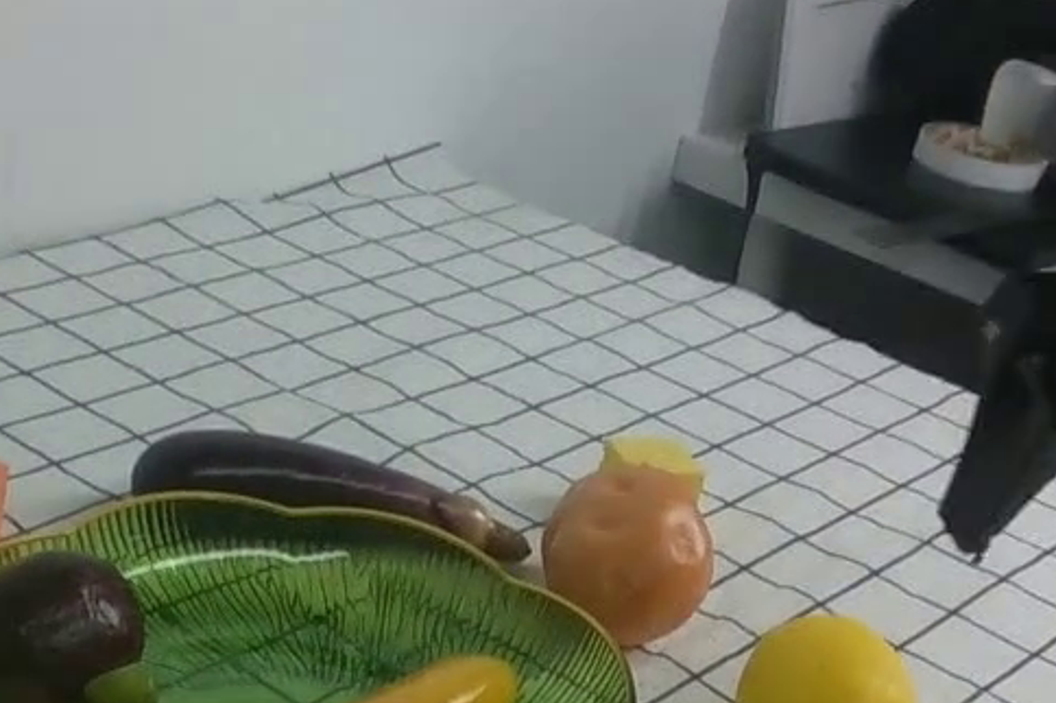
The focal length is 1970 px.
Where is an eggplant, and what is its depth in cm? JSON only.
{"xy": [247, 463], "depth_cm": 80.2}
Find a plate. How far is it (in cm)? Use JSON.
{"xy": [304, 601], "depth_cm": 77.0}
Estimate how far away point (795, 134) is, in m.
1.46
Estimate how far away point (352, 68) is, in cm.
118.2
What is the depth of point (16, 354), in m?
0.94
